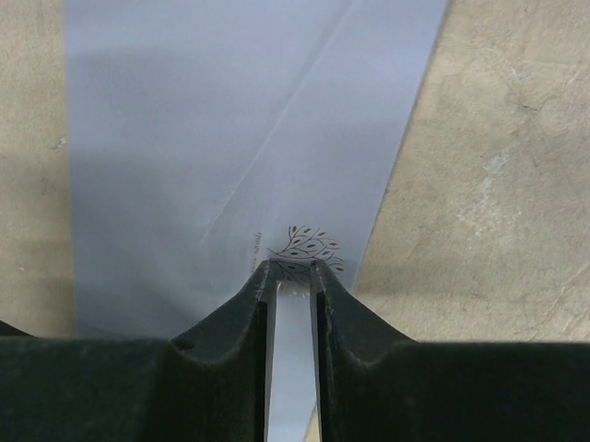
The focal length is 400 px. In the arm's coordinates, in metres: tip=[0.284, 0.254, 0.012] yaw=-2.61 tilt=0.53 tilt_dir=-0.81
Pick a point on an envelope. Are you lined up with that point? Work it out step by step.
Envelope: pixel (241, 97)
Where the gripper would land: (294, 288)
Offset right in the image ~ -0.017 m
Offset up in the image ~ 0.070 m
Image right, in the arm's axes = (cos(yaw), sin(yaw)) = (cos(-2.61), sin(-2.61)) = (-0.862, -0.507)
Image up, in the arm's axes = (-sin(yaw), cos(yaw)) = (0.507, -0.862)
Move = offset right * image right + offset up * image up = -0.017 * (-0.862, -0.507) + 0.070 * (0.507, -0.862) = (0.050, -0.052) m
Goal = tip + move = (0.284, 0.254) + (0.050, -0.052) = (0.334, 0.202) m
Distance to move = sqrt(0.050**2 + (-0.052)**2) = 0.072 m
Lined up (within 0.02 m)? 0.072 >= 0.02, so no
